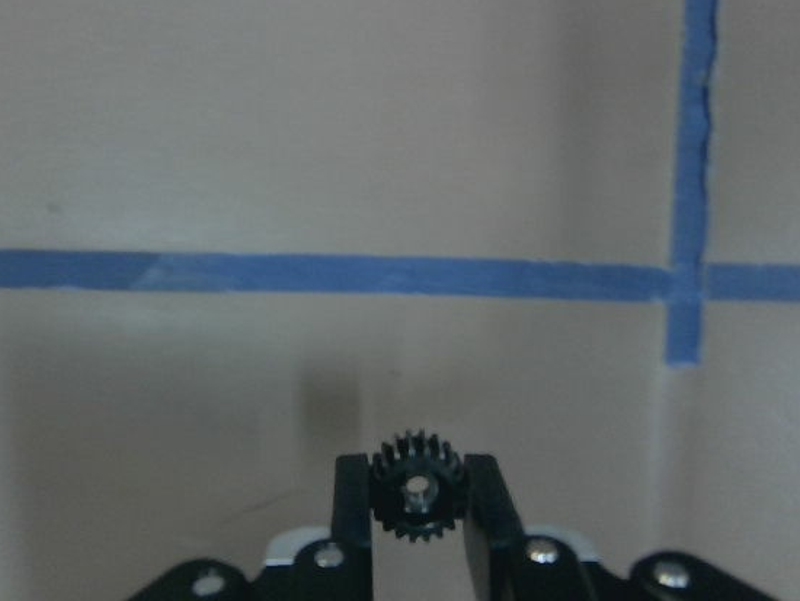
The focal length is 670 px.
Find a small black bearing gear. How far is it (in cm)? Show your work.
Position in the image: (419, 473)
Opposite edges: (418, 432), (418, 537)
Span in pixels = 537 - 432 = 105 px
Actual span ≈ 2.2 cm
Depth = focal length × actual span / span in pixels = 670 × 2.2 / 105 = 14.0 cm
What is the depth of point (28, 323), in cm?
18.8
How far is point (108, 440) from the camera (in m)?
0.193
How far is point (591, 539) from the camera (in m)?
0.199
